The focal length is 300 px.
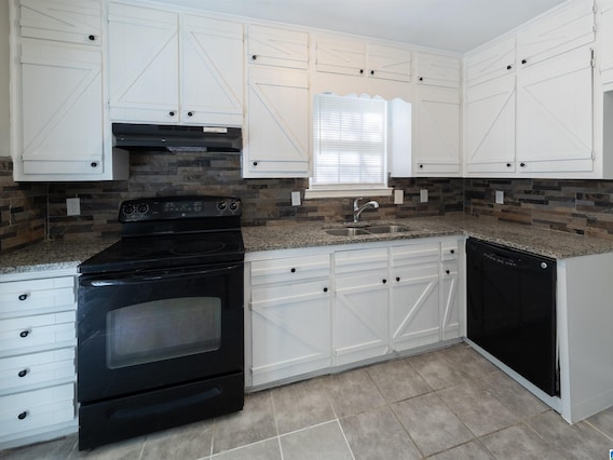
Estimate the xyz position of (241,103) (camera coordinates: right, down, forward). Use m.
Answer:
(-0.46, -0.89, 2.08)

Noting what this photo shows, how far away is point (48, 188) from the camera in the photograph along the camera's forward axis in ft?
6.63

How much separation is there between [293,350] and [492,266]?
59.9 inches

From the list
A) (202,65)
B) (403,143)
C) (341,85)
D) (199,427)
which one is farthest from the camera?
(403,143)

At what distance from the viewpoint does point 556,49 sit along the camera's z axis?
82.9 inches

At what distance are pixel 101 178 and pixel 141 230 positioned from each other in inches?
16.3

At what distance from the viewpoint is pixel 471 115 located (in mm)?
2773

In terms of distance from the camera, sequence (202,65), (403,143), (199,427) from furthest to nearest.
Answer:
(403,143) > (202,65) > (199,427)

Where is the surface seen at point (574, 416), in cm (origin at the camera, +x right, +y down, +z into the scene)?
(149, 104, 175)

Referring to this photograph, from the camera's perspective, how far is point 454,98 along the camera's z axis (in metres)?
2.79

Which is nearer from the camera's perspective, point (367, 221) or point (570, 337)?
point (570, 337)

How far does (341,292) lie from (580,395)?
1.44 meters

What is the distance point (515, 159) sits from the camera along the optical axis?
2427mm

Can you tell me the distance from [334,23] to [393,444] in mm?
2696

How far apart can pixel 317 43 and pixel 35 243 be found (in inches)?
95.5

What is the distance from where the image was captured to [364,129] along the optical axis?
2884 mm

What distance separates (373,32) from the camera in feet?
7.72

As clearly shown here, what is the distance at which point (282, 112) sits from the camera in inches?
86.4

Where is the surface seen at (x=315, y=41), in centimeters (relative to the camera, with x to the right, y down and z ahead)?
(6, -142, 226)

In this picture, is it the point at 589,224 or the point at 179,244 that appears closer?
the point at 179,244

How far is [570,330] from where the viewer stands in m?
1.77

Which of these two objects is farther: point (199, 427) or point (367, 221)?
point (367, 221)

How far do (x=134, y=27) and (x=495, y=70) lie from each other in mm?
2723
